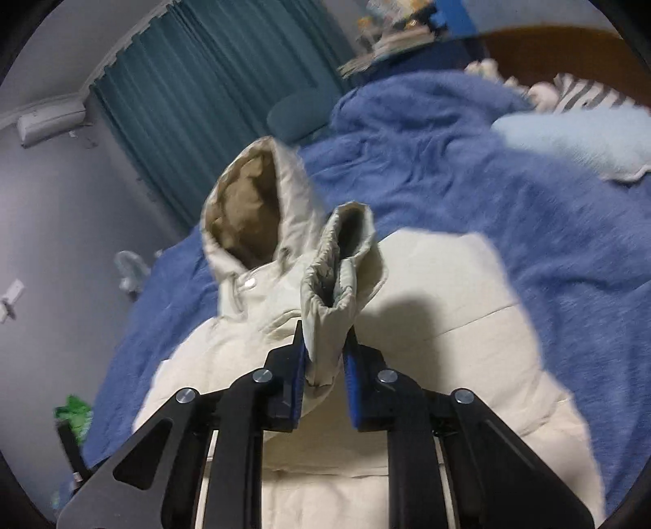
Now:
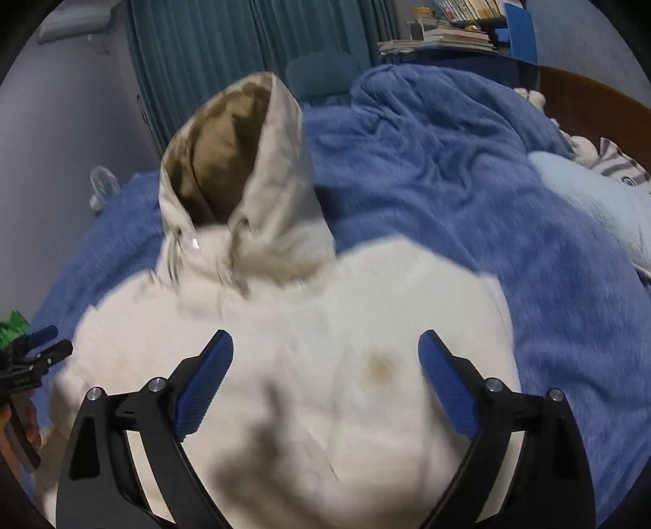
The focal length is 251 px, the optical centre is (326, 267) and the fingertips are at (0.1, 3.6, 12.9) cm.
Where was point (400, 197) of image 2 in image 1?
[397, 201]
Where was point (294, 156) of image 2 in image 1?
[307, 195]
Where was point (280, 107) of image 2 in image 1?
[285, 161]
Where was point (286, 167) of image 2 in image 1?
[304, 204]
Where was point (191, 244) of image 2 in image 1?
[248, 282]
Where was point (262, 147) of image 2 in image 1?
[281, 195]
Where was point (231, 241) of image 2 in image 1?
[280, 269]
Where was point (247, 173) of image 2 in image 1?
[276, 217]
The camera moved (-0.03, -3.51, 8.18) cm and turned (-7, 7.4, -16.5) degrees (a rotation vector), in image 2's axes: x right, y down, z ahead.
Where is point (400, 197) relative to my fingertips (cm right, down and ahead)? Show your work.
Match in image 1: (397, 201)
Lens distortion: small
With the camera's turn undone = (397, 201) rotated by (7, -7.4, 16.5) degrees = (385, 189)
Parallax in x = 385 - 400 = -15 px
Pixels from centre = 385 - 326 = 59 px
Depth = (focal length * move right - pixels from centre * move ahead) / parallax = (251 * (-0.03) - 59 * 8.18) / (-15) = (-7.53 - 482.62) / (-15) = -490.15 / (-15) = 32.7 cm
Right of the camera ~ 10.2 cm
Down from the camera ~ -9.7 cm
Offset = (right, down, depth) - fingertips = (10.2, -9.7, 32.7) - (0.1, 3.6, 12.9) = (10.1, -13.3, 19.8) cm
Between the fingers? no
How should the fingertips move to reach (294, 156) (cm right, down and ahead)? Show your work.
Match in image 1: (307, 195)
Lens distortion: small
With the camera's turn undone = (307, 195) rotated by (7, -7.4, 16.5) degrees = (300, 152)
Parallax in x = 300 - 294 = 6 px, too small to triangulate
Depth by eye ~ 24.0 cm
Right of the camera ~ -3.3 cm
Down from the camera ~ -11.4 cm
Offset = (right, down, depth) - fingertips = (-3.3, -11.4, 24.0) - (0.1, 3.6, 12.9) = (-3.4, -15.0, 11.1) cm
Between the fingers? no
